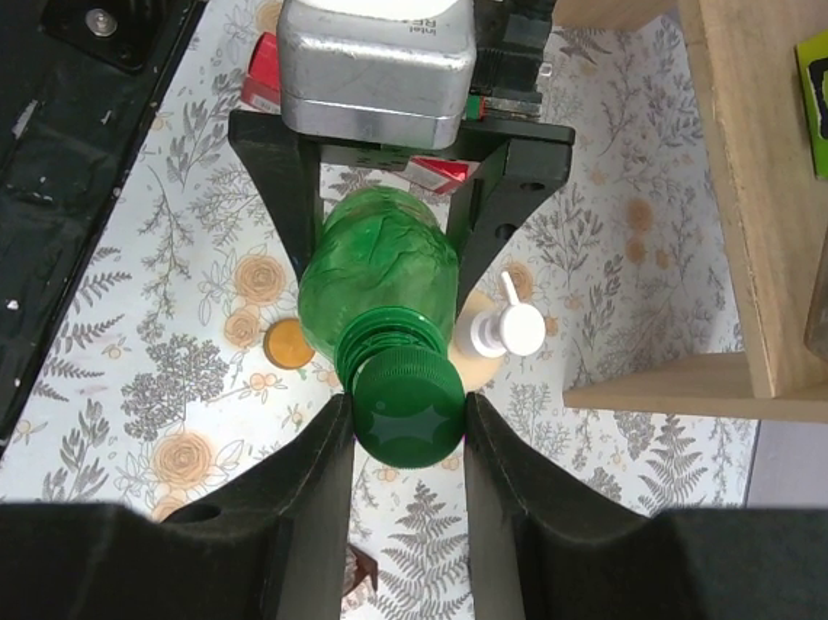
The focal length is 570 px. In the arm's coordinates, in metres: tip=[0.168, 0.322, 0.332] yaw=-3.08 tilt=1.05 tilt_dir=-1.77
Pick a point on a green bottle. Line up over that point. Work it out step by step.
Green bottle: at (378, 288)
Where the gripper would land: (410, 407)
Offset right in the image ≈ 0.000 m
Offset up in the image ≈ 0.037 m
Image right, in the arm's axes = (cos(yaw), sin(yaw)) = (cos(-3.08), sin(-3.08)) = (-0.998, -0.062)
Image up, in the arm's axes = (-sin(yaw), cos(yaw)) = (0.062, -0.998)
Move = offset right · image right + offset up · image up = 0.000 · (-0.998, -0.062) + 0.037 · (0.062, -0.998) = (0.002, -0.037) m
Goal = tip + move = (0.168, 0.322) + (0.002, -0.037) = (0.170, 0.285) m
Distance to move = √(0.002² + (-0.037)²) = 0.037 m
Lined up before moving (within 0.02 m)? 0.037 ≥ 0.02, so no
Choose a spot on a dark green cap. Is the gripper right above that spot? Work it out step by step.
Dark green cap: at (407, 394)
Where the gripper would land: (410, 407)
Offset right in the image ≈ -0.008 m
Offset up in the image ≈ 0.003 m
Image right, in the arm's axes = (cos(yaw), sin(yaw)) = (cos(-3.08), sin(-3.08)) = (-0.998, -0.062)
Image up, in the arm's axes = (-sin(yaw), cos(yaw)) = (0.062, -0.998)
Move = offset right · image right + offset up · image up = -0.008 · (-0.998, -0.062) + 0.003 · (0.062, -0.998) = (0.008, -0.002) m
Goal = tip + move = (0.168, 0.322) + (0.008, -0.002) = (0.176, 0.320) m
Distance to move = √(0.008² + (-0.002)²) = 0.008 m
Lined up (within 0.02 m)? 0.008 < 0.02, so yes
